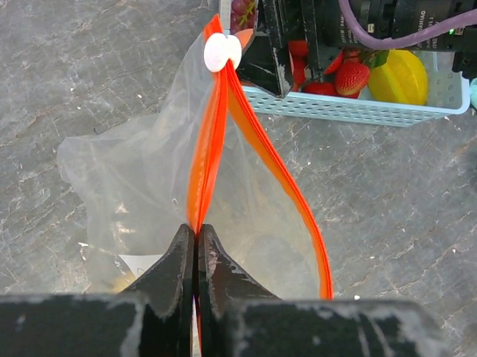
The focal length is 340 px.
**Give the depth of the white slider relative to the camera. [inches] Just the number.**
5.7

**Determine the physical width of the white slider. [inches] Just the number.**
0.6

